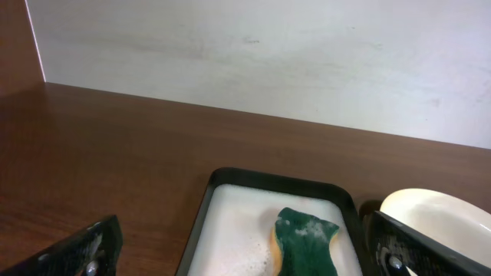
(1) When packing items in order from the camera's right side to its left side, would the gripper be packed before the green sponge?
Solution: No.
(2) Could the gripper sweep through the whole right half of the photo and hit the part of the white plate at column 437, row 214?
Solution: Yes.
